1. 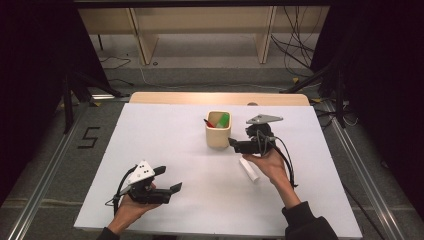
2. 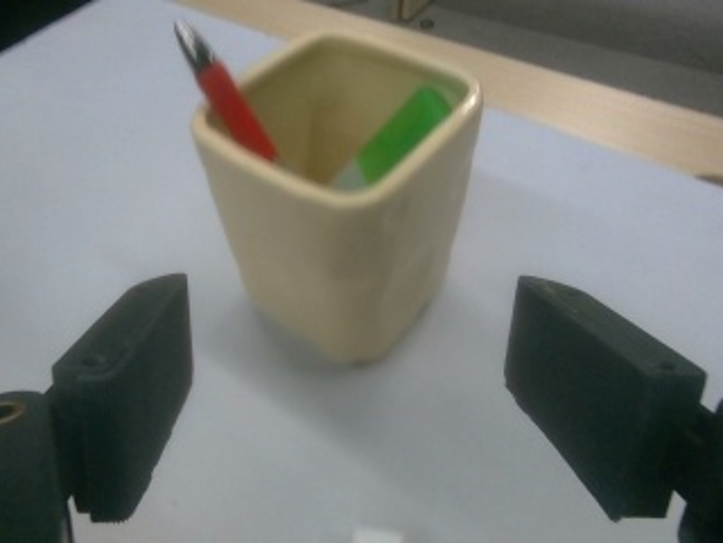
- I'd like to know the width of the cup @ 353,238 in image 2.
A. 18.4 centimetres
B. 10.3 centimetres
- B.
